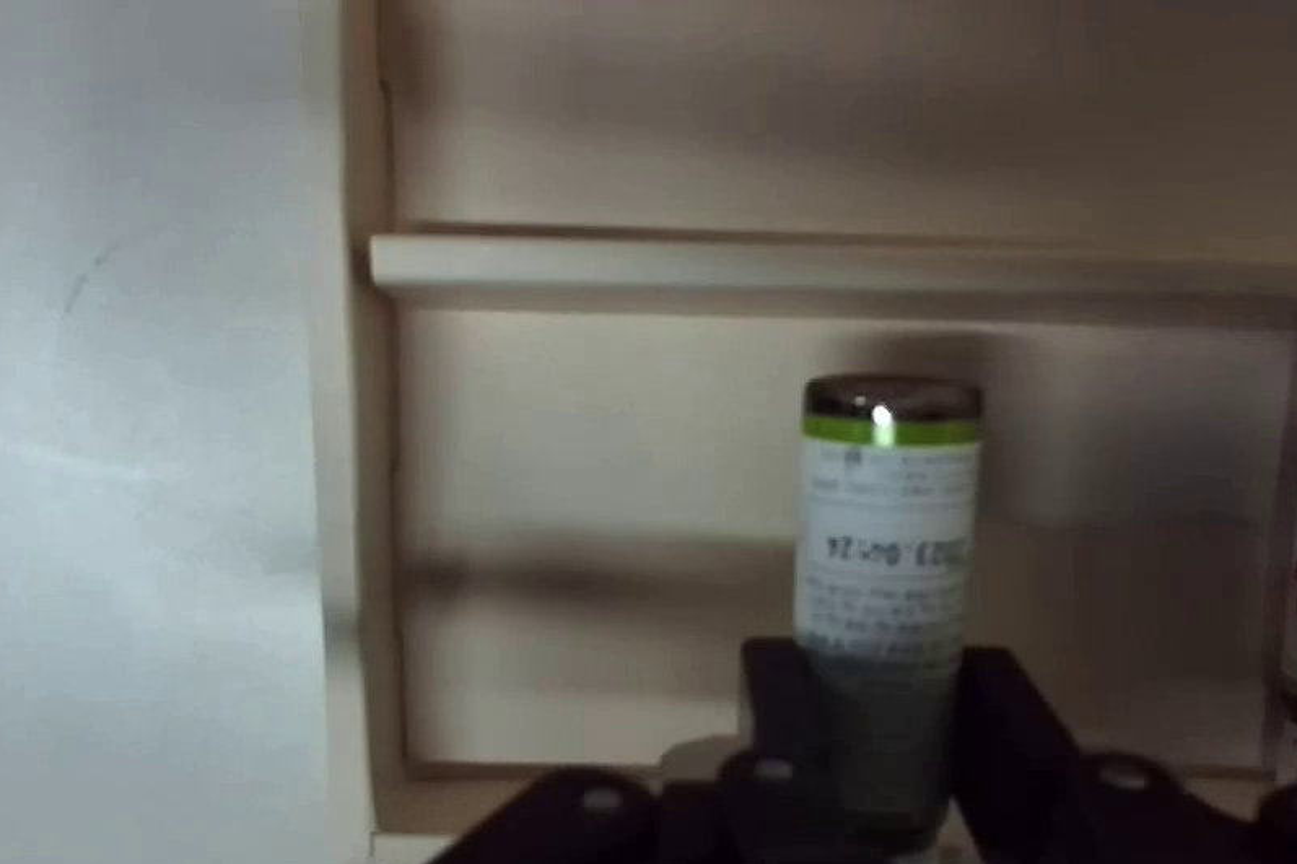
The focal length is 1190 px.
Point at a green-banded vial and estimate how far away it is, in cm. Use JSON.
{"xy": [889, 505], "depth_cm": 15.3}
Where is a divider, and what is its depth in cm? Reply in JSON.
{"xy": [923, 282], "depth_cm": 18.3}
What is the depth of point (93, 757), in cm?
20.5
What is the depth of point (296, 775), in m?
0.21
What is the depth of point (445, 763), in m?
0.21
